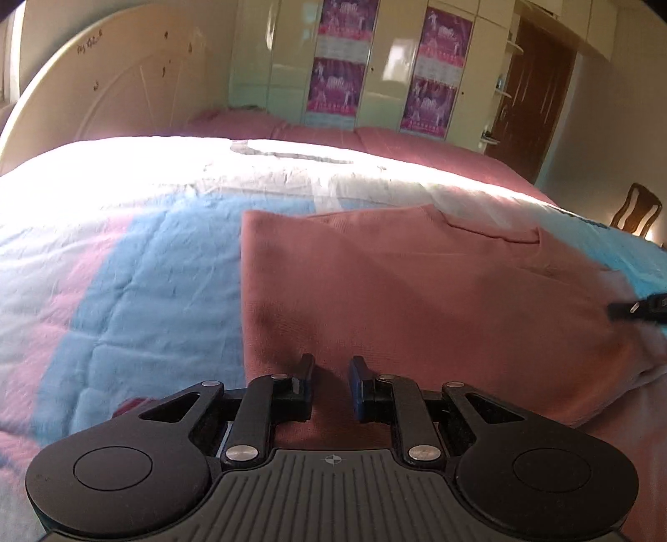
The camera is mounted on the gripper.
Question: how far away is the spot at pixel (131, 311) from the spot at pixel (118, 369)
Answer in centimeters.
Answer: 4 cm

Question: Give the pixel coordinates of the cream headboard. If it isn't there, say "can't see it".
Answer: (104, 96)

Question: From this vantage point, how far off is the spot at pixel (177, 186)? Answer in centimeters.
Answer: 28 cm

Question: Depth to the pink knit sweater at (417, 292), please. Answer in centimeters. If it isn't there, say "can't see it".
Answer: 20 cm

